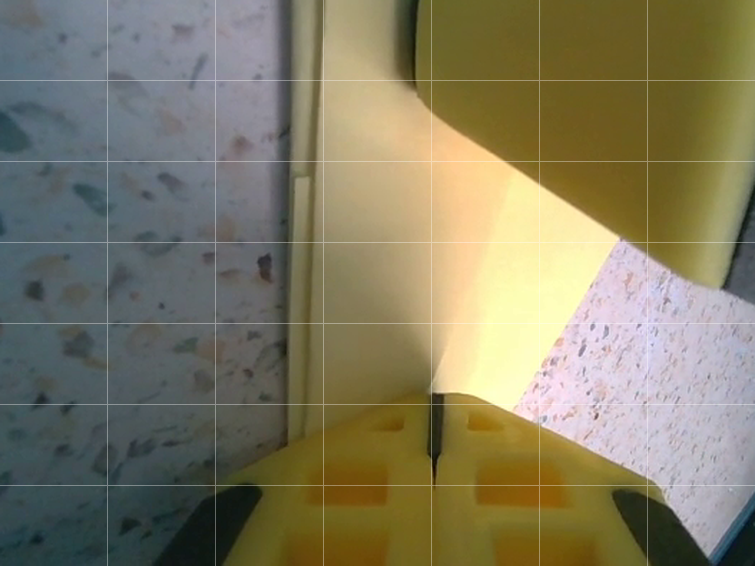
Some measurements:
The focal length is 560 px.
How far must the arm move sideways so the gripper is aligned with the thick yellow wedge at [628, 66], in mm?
16 to the right
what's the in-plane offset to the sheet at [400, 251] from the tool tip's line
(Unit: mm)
5 to the left, 34 up
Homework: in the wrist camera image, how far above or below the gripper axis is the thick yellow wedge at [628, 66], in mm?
63 up
